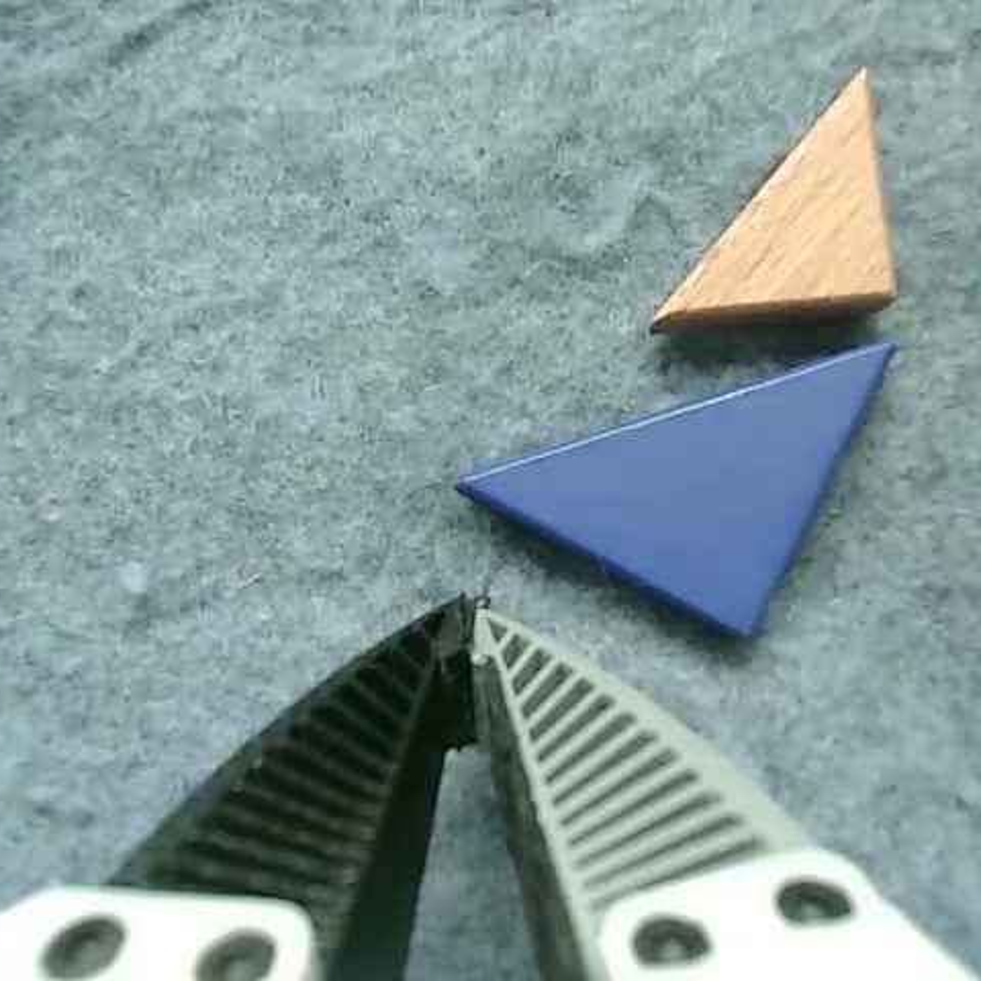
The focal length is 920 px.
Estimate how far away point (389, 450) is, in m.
0.144
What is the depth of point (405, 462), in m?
0.143
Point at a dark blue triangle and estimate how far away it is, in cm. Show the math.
Position in the image: (689, 493)
Edges: (673, 409), (747, 637)
Span in the image = √((747 - 673)² + (637 - 409)²) = 240 px
Actual span ≈ 3.3 cm
Depth = focal length × actual span / span in the image = 920 × 3.3 / 240 = 12.7 cm
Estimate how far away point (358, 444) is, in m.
0.144
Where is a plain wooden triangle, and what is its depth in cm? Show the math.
Position in the image: (800, 225)
Edges: (754, 196), (884, 306)
Span in the image = √((884 - 754)² + (306 - 196)²) = 170 px
Actual span ≈ 2.4 cm
Depth = focal length × actual span / span in the image = 920 × 2.4 / 170 = 13.0 cm
